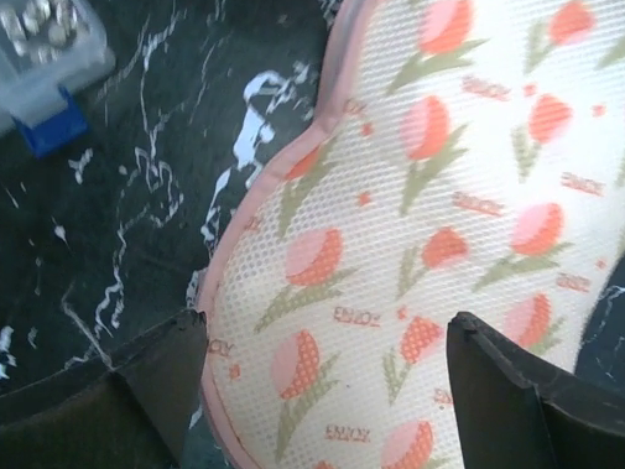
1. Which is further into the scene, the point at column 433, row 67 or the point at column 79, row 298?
point at column 79, row 298
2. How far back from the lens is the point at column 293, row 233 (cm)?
23.5
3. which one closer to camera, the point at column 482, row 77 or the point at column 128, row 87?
point at column 482, row 77
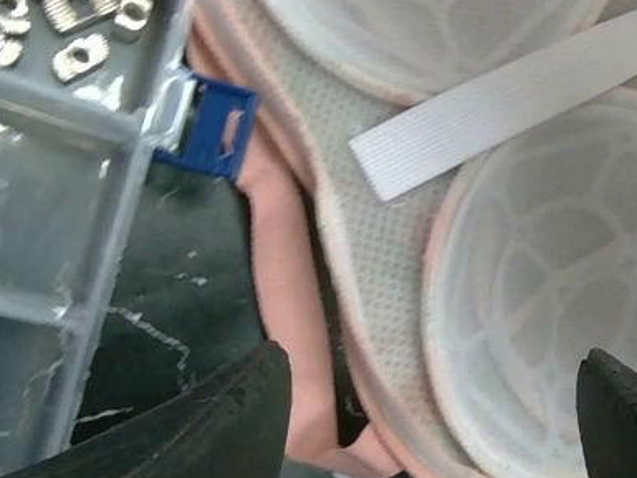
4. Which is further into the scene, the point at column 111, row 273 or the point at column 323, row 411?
point at column 323, row 411
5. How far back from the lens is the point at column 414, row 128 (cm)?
22.8
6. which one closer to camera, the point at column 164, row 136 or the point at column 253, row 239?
point at column 164, row 136
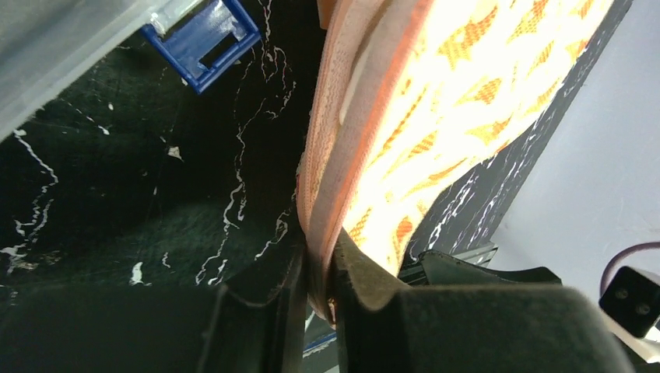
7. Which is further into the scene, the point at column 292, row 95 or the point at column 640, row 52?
point at column 640, row 52
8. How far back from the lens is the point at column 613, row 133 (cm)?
53.7
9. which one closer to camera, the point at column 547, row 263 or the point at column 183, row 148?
point at column 183, row 148
